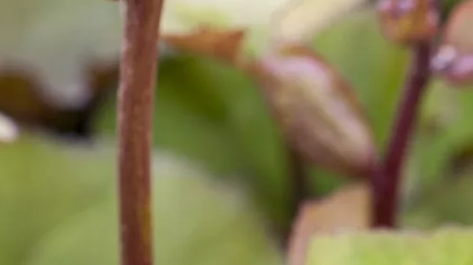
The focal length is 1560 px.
How wide is the closed bud at (317, 111), for grasping purposes in cm?
approx. 2.1 cm
Estimate the physical length of the closed bud at (317, 111) from the picture. Answer in cm.
approx. 3.9 cm
